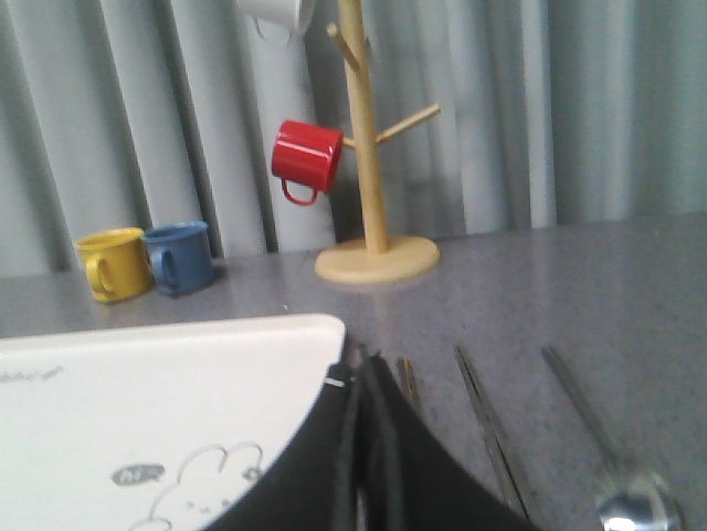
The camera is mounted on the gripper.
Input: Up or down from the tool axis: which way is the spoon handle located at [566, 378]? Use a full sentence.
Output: For pointing at the spoon handle located at [566, 378], the required vertical shift in the end effector's frame is down.
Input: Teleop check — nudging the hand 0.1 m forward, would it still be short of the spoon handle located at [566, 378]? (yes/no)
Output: Yes
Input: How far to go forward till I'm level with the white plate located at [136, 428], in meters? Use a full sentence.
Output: For the fingertips to be even with the white plate located at [136, 428], the arm must advance 0.202 m.
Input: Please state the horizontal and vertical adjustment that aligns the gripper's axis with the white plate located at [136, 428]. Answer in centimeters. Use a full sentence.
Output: The in-plane displacement from the gripper axis to the white plate located at [136, 428] amounts to 14.7 cm to the left and 16.7 cm down.
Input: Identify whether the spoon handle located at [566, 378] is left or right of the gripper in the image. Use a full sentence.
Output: Relative to my fingers, the spoon handle located at [566, 378] is on my right.
